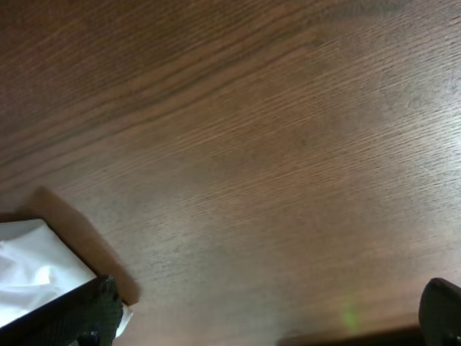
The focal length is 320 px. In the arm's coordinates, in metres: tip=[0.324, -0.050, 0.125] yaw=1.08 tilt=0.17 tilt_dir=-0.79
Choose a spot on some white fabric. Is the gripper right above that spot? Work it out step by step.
White fabric: pixel (18, 266)
Going straight down, the gripper lands at: (282, 113)
Error right in the image: about -0.217 m
Error up in the image: about -0.131 m
Image right, in the arm's axes = (cos(yaw), sin(yaw)) = (cos(1.08), sin(1.08)) = (0.471, 0.882)
Image up, in the arm's axes = (-sin(yaw), cos(yaw)) = (-0.882, 0.471)
Move = error right * image right + error up * image up = -0.217 * (0.471, 0.882) + (-0.131) * (-0.882, 0.471) = (0.013, -0.253) m
New position = tip + move = (0.324, -0.050) + (0.013, -0.253) = (0.337, -0.303) m
Distance to move = sqrt(0.013^2 + (-0.253)^2) = 0.253 m
Lined up (within 0.02 m)? 0.253 >= 0.02, so no
